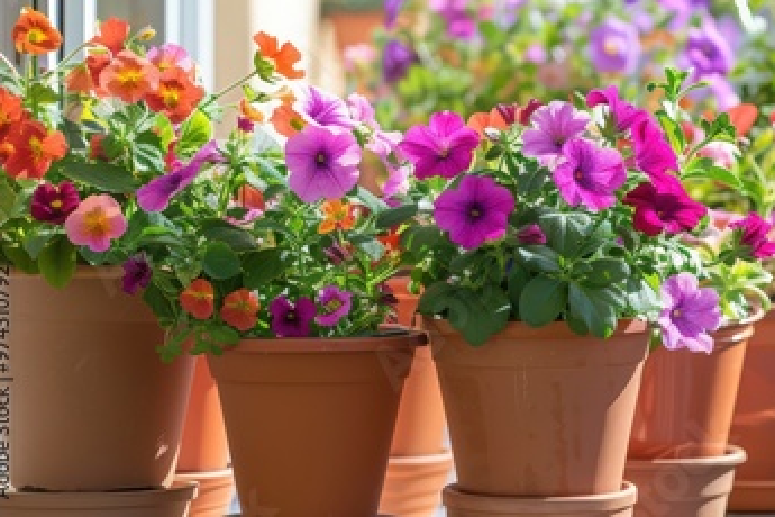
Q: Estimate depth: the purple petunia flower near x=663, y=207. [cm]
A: 238.8
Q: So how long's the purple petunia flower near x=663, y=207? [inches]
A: 2.7
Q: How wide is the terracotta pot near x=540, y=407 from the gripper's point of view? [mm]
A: 155
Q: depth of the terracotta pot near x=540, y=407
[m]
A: 2.402
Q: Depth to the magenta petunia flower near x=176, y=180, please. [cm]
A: 236.1
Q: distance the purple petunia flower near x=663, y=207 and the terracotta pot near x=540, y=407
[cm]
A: 19.3
